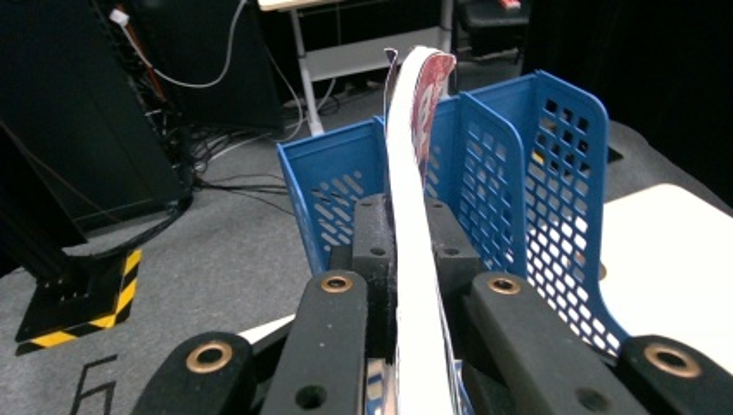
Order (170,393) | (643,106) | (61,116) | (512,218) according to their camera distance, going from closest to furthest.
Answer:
(170,393) < (512,218) < (61,116) < (643,106)

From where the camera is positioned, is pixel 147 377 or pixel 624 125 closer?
pixel 147 377

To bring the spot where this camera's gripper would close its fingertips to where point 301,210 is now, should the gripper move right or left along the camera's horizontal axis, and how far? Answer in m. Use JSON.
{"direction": "left", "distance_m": 0.056}

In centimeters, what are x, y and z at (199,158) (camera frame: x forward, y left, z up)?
(191.0, 85.1, 25.3)

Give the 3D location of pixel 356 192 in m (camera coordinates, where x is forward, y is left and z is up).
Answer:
(0.352, 0.009, 0.014)

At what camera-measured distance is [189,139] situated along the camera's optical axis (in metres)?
1.878

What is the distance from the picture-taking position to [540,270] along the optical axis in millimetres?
437

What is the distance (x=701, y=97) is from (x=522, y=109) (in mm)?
1332

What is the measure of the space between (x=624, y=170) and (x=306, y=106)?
5.074 ft

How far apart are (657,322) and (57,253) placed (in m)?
1.610

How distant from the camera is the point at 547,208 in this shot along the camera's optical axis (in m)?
0.394

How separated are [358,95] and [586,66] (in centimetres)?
123.6

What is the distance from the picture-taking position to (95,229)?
156.2 cm

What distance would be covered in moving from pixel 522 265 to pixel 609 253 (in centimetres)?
28.5

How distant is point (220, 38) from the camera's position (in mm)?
1499

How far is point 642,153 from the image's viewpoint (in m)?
1.546

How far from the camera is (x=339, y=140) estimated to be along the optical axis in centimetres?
31.2

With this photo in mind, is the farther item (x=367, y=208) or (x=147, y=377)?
(x=147, y=377)

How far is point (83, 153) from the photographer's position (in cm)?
134.3

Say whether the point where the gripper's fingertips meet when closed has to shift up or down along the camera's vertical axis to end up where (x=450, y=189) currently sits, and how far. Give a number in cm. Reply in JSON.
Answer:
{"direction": "up", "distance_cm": 2.7}

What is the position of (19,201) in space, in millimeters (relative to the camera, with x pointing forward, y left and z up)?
(1155, 1075, 20)

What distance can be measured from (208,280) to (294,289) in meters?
0.332

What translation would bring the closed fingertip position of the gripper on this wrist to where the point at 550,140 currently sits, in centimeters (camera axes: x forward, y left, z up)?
(24.4, -16.7, 7.1)

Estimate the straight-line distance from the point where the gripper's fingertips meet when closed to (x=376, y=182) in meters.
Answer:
0.239

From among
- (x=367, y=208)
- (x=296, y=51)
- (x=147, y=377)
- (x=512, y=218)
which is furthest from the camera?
(x=296, y=51)

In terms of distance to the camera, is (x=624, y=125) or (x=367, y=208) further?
(x=624, y=125)

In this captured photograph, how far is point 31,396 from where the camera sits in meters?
1.102
